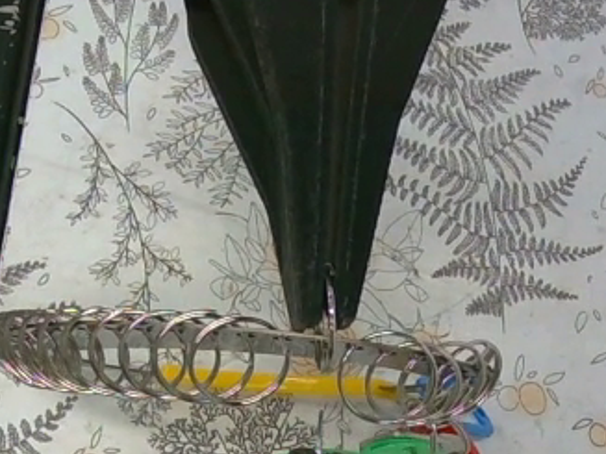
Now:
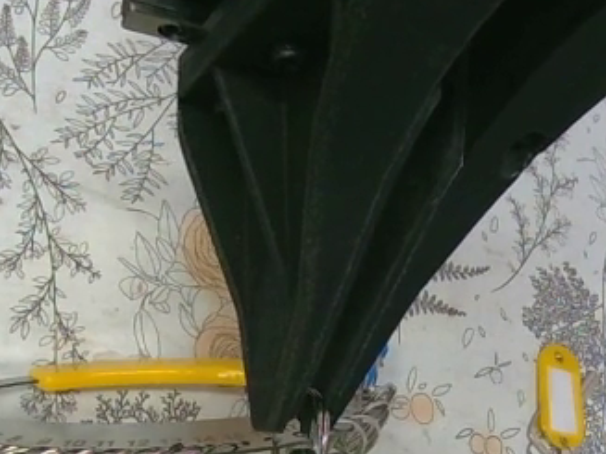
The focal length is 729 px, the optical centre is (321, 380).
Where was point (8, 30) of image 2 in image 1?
[103, 58]
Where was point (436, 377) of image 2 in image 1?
[547, 364]
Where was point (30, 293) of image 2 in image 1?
[125, 299]
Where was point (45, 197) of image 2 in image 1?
[138, 207]
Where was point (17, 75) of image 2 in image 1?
[111, 98]
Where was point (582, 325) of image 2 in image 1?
out of view
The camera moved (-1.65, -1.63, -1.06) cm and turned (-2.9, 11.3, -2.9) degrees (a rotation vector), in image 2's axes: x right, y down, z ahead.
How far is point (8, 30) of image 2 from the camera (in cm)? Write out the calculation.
Same point in image 1: (103, 58)
Lens distortion: small
Corrected for the turn = (103, 58) rotated by (2.9, -11.3, 2.9) degrees = (-54, -32)
Parallax in x = -54 - 8 = -62 px
Pixels from centre = -54 - 321 = -375 px
Depth = (focal length * move right - pixels from centre * move ahead) / parallax = (729 * (-1.65) - (-375) * (-1.06)) / (-62) = (-1202.85 - 397.5) / (-62) = -1600.35 / (-62) = 25.8 cm
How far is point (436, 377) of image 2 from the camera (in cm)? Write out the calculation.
Same point in image 1: (547, 364)
Lens distortion: small
Corrected for the turn = (547, 364) rotated by (2.9, -11.3, 2.9) degrees = (398, 336)
Parallax in y = 336 - 377 = -41 px
Pixels from centre = 336 - 380 = -44 px
Depth = (focal length * move down - pixels from centre * move ahead) / parallax = (729 * (-1.63) - (-44) * (-1.06)) / (-41) = (-1188.27 - 46.64) / (-41) = -1234.91 / (-41) = 30.1 cm
